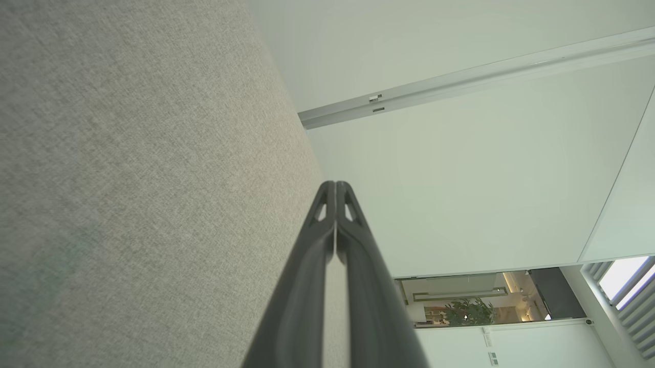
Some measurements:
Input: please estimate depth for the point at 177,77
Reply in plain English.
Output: Depth: 7.3 inches.
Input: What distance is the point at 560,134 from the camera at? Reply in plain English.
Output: About 26.8 inches.
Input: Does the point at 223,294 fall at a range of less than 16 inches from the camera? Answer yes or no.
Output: yes
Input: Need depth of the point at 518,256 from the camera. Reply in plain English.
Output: Roughly 41.8 inches from the viewpoint.
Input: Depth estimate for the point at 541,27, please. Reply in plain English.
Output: Estimated at 21.0 inches.
